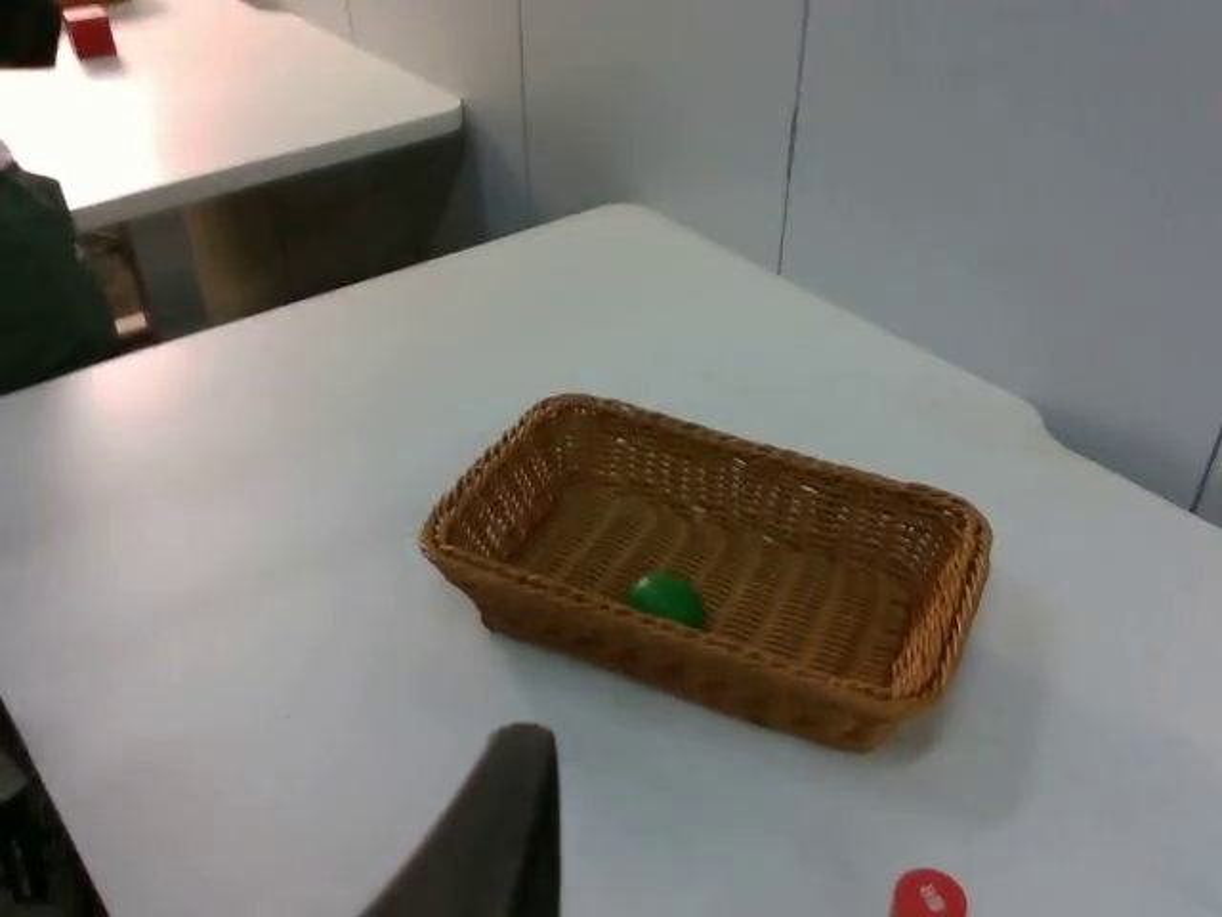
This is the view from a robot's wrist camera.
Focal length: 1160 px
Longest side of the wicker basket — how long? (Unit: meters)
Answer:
0.294 m
